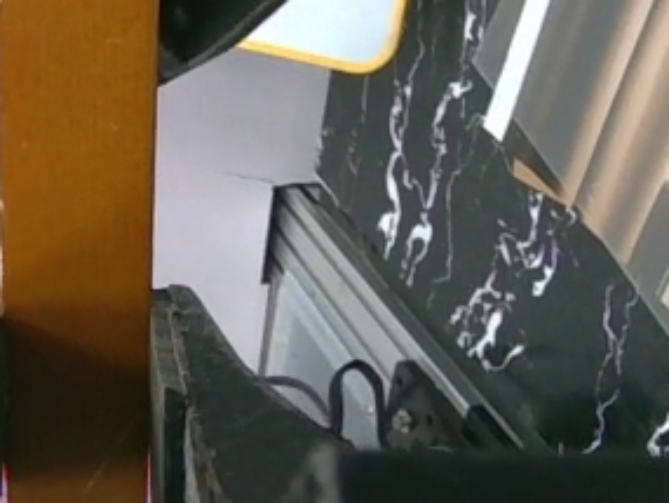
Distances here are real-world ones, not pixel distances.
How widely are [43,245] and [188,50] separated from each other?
0.095 meters

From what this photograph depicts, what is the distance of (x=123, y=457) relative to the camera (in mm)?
132

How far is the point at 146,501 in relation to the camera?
0.136 meters

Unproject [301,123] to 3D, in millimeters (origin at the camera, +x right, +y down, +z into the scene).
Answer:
(-30, -103, 826)

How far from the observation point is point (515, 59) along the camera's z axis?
570 mm

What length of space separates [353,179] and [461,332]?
0.527ft

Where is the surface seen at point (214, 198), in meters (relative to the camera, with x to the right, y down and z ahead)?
(-0.103, -0.044, 0.850)

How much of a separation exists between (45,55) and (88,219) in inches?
0.81

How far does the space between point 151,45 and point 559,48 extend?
448mm

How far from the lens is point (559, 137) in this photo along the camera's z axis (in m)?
0.543

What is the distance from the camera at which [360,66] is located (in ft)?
2.151

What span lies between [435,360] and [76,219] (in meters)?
0.574

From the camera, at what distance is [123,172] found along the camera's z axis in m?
0.118

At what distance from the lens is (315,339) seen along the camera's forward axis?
849 millimetres

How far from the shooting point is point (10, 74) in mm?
111

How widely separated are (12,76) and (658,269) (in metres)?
0.422

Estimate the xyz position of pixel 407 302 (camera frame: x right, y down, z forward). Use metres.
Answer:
(0.044, 0.033, 0.708)

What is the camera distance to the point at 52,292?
12.2cm
